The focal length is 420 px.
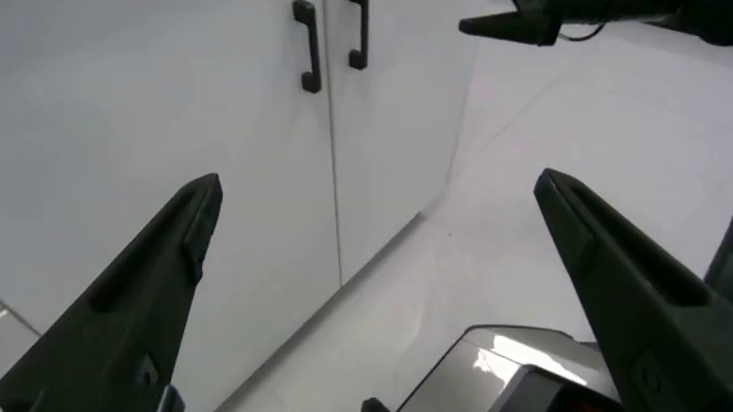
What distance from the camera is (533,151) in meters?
1.271

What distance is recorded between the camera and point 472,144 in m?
1.296

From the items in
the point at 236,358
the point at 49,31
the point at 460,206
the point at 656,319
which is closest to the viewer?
the point at 656,319

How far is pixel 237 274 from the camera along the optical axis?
561 millimetres

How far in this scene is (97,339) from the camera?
7.1 centimetres

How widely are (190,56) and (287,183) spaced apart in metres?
0.220

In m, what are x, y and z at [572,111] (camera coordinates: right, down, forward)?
(0.660, -0.304, 1.383)

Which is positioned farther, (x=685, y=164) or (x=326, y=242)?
(x=685, y=164)

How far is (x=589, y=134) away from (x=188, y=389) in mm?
1269

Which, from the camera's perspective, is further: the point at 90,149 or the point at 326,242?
the point at 326,242

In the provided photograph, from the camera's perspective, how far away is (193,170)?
428mm

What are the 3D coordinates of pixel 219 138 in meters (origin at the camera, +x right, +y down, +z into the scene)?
(-0.154, -0.071, 0.436)

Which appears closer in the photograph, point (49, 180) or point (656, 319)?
point (656, 319)

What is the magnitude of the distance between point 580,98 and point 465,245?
75.4 cm

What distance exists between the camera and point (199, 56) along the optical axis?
14.87 inches

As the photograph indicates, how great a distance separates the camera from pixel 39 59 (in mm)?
284

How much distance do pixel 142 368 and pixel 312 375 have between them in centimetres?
81.2

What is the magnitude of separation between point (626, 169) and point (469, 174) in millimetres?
444

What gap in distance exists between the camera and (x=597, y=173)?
1199 mm

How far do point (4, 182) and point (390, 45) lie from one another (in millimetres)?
480

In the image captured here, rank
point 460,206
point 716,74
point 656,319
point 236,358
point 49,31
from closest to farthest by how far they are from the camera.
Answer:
point 656,319 < point 49,31 < point 236,358 < point 460,206 < point 716,74

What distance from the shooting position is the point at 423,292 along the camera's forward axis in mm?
953

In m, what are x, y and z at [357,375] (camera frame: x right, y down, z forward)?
(-0.020, 0.336, 0.831)
